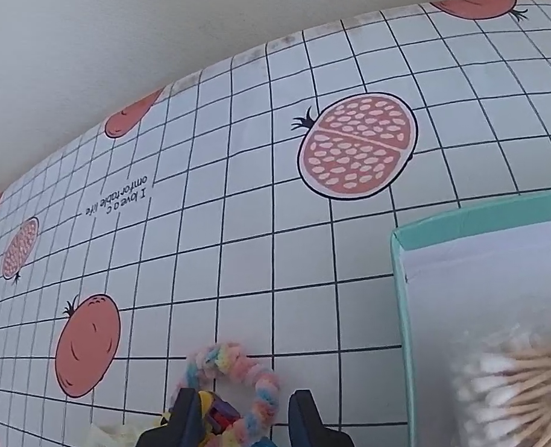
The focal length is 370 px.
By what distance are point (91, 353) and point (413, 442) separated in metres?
0.190

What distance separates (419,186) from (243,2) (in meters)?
0.254

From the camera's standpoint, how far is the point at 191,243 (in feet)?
0.659

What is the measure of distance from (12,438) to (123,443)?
16.7cm

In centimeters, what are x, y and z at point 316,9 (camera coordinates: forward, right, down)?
(30.6, 4.1, -20.3)

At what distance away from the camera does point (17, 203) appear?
0.362m

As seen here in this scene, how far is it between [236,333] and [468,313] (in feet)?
0.332

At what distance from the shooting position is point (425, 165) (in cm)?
16.3

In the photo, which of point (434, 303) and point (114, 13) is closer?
point (434, 303)

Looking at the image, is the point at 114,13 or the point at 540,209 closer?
the point at 540,209

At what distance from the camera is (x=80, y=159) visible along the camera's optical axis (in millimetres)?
317

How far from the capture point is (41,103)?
1.257 ft

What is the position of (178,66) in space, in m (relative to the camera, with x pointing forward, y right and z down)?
(0.361, -0.097, -0.171)

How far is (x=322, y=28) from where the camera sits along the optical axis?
0.243m

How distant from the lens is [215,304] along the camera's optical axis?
0.574 ft

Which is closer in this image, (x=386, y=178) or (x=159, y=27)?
(x=386, y=178)

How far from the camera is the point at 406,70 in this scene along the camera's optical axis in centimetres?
19.6

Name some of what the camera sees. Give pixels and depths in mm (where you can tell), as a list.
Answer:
- pastel fuzzy ring (234, 394)
- teal-rimmed box (400, 299): 108 mm
